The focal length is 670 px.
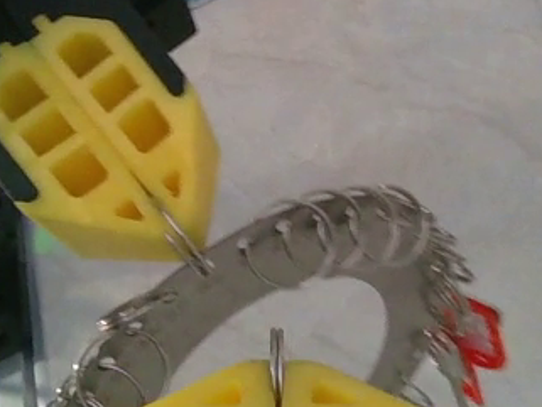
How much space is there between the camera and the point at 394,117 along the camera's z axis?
50.2cm

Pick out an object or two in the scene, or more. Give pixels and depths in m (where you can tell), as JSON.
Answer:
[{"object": "keyring", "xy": [368, 240]}, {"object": "red tag", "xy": [475, 345], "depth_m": 0.205}]

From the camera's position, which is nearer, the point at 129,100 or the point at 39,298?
the point at 129,100

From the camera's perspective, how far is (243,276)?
0.537ft

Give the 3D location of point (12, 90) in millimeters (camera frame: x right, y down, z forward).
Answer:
(-62, -27, 156)

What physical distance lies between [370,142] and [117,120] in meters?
0.354

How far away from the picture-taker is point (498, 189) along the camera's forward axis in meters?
0.431

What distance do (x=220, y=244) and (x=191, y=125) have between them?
0.095ft

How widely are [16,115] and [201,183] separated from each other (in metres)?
0.047

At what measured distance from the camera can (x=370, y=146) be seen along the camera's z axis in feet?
1.606

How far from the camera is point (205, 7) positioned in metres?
0.690

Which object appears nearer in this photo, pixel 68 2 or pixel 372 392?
pixel 372 392

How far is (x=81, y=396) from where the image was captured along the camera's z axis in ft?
0.531

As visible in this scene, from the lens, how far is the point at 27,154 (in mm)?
153

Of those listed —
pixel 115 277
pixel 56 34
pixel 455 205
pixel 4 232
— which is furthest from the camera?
pixel 4 232

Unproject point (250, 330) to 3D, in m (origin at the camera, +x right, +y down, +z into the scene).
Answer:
(-0.013, 0.078, 0.422)

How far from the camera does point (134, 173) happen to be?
0.512ft

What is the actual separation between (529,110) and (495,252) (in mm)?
123
